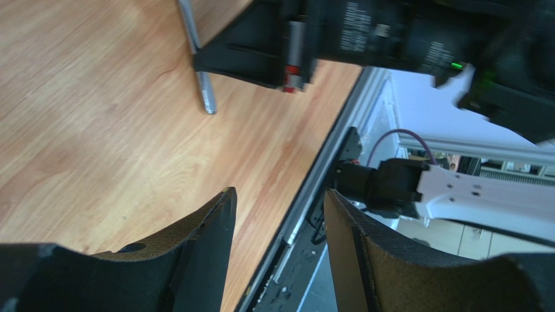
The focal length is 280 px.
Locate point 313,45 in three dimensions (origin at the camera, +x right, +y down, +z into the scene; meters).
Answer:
(0.022, -0.077, 0.190)

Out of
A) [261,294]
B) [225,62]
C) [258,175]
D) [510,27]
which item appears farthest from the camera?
[261,294]

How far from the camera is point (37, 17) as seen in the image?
0.532 ft

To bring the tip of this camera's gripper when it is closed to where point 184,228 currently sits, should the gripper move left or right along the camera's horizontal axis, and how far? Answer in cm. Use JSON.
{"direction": "left", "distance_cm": 3.0}

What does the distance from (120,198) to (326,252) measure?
402 millimetres

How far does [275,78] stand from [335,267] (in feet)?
0.500

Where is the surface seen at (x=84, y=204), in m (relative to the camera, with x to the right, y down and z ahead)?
(-0.139, 0.033, 0.197)

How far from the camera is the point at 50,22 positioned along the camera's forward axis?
0.167 meters

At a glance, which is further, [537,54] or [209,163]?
[209,163]

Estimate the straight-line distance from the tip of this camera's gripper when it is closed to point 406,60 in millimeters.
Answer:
130

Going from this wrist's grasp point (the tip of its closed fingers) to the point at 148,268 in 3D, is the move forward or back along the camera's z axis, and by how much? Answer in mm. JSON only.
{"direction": "back", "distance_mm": 97}

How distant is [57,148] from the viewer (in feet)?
0.588

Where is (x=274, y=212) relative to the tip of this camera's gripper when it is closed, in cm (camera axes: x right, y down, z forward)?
(-0.9, 5.5, 23.4)

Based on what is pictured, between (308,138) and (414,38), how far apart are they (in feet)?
0.812

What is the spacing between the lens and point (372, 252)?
0.074 meters

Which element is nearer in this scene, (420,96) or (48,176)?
(48,176)

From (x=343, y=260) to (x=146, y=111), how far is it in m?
0.191

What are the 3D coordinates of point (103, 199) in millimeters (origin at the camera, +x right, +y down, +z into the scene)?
(-132, 30, 207)

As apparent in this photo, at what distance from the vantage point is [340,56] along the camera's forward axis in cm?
20.4

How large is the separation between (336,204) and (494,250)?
4.591 m

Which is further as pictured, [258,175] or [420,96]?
[420,96]

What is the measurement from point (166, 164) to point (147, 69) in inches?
3.10

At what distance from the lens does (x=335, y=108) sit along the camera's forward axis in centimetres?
47.1

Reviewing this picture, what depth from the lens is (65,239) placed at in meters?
0.192

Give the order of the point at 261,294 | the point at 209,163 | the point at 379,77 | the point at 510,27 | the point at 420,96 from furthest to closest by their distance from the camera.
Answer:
the point at 420,96
the point at 379,77
the point at 261,294
the point at 209,163
the point at 510,27

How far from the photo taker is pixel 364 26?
0.602ft

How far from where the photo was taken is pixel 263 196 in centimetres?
35.8
